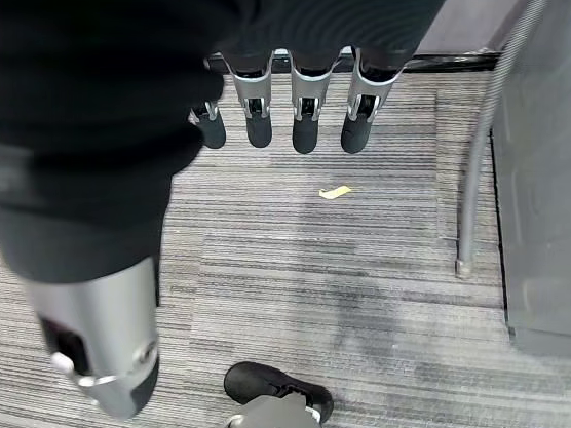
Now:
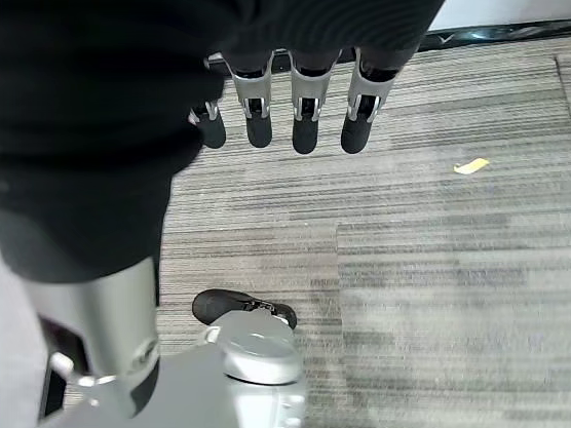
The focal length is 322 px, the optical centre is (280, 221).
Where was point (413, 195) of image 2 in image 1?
[279, 214]
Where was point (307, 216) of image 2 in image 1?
[180, 222]
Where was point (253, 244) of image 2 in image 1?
hidden
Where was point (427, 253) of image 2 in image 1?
[279, 270]
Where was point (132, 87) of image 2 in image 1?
on the gripper
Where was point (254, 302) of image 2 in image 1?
hidden
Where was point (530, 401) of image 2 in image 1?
[342, 418]
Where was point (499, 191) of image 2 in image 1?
[354, 219]
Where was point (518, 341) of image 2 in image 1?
[340, 361]
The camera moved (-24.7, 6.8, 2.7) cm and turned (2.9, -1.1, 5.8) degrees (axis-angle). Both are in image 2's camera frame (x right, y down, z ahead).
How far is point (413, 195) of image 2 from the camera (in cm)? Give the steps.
In image 1: (279, 214)
Lens distortion: small
With the camera's turn undone = (279, 214) rotated by (-2.9, 1.1, -5.8) degrees = (285, 230)
Disparity in x = 285 − 413 = -128 px
Pixels from centre = 285 − 280 = 5 px
Depth = (focal length × move right − pixels from centre × move ahead) / disparity = (322 × (-24.7) − 5 × 2.7) / (-128) = (-7953.4 − 13.5) / (-128) = -7966.9 / (-128) = 62.2 cm
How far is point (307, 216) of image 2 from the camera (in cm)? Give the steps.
In image 1: (180, 222)
Lens distortion: small
With the camera's turn undone = (180, 222) rotated by (-2.9, 1.1, -5.8) degrees = (188, 248)
Disparity in x = 188 − 307 = -119 px
Pixels from centre = 188 − 280 = -92 px
Depth = (focal length × move right − pixels from centre × move ahead) / disparity = (322 × (-24.7) − (-92) × 2.7) / (-119) = (-7953.4 − (-248.4)) / (-119) = -7705 / (-119) = 64.7 cm
